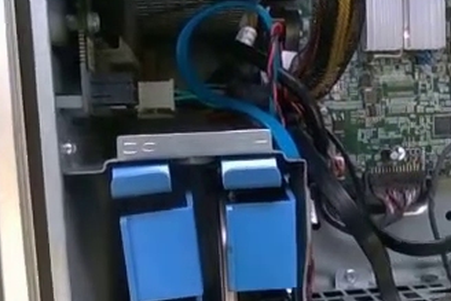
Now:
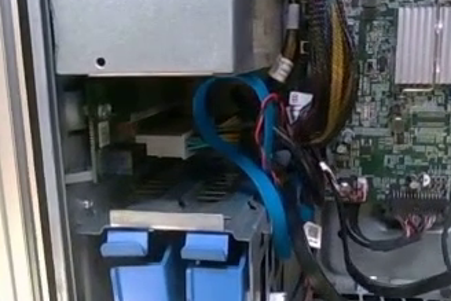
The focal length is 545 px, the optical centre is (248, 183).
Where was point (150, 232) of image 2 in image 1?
[171, 165]
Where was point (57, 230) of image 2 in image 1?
[52, 156]
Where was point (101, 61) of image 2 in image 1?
out of view
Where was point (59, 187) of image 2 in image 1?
[54, 98]
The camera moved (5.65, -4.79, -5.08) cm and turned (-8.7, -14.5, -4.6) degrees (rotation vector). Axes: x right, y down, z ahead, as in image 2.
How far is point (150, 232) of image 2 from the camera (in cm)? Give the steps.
In image 1: (171, 165)
Lens distortion: small
Without the rotation = (171, 165) rotated by (8.7, 14.5, 4.6) degrees = (315, 80)
Disparity in x = 315 - 150 = 165 px
Pixels from centre = 315 - 248 = 67 px
Depth = (focal length · move right - pixels from centre · move ahead) / disparity = (545 · 5.65 - 67 · (-5.08)) / 165 = (3079.25 - (-340.36)) / 165 = 3419.61 / 165 = 20.7 cm
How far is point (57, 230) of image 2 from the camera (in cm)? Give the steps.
In image 1: (52, 156)
Lens distortion: small
Without the rotation = (52, 156) rotated by (8.7, 14.5, 4.6) degrees = (201, 65)
Disparity in y = 65 - 230 = -165 px
Pixels from centre = 65 - 183 = -118 px
Depth = (focal length · move down - pixels from centre · move ahead) / disparity = (545 · (-4.79) - (-118) · (-5.08)) / (-165) = (-2610.55 - 599.44) / (-165) = -3209.99 / (-165) = 19.5 cm
